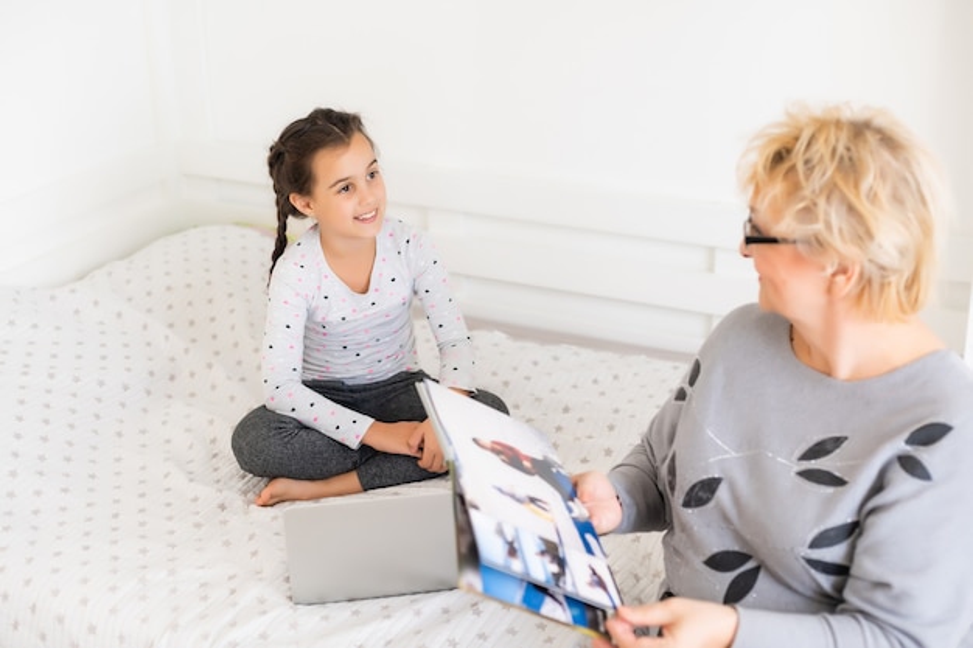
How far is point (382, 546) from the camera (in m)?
1.522
